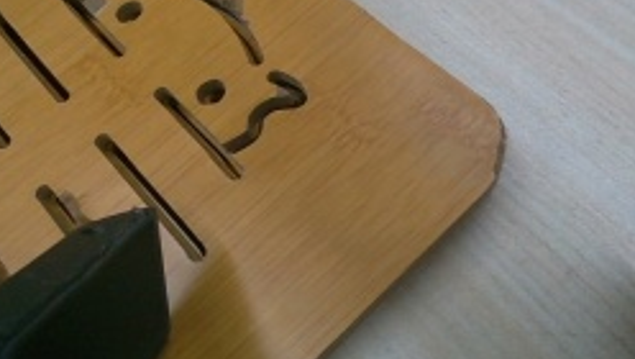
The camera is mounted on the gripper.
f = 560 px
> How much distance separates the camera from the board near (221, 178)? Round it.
Approximately 4 in.
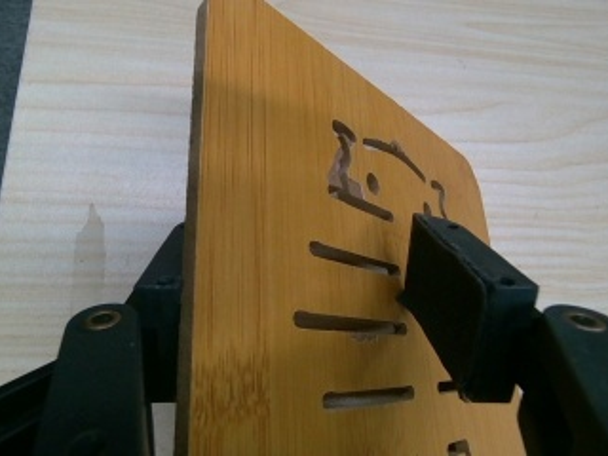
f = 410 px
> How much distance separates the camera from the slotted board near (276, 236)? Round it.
Approximately 3 in.
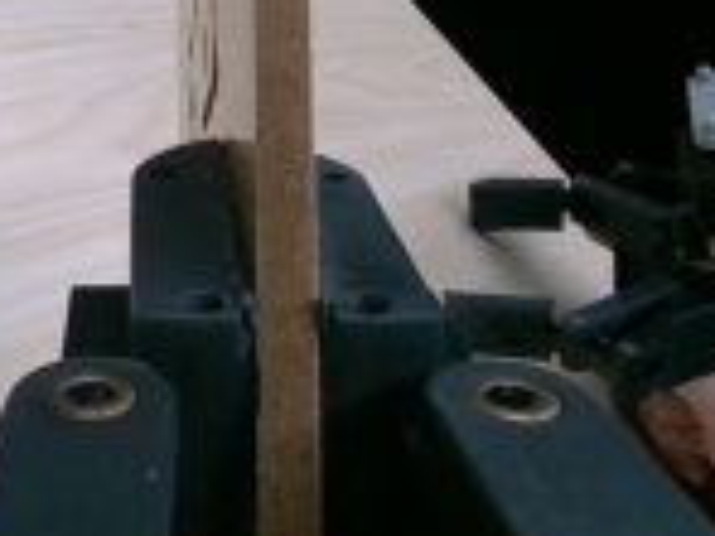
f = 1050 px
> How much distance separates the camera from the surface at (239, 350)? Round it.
Approximately 3 in.
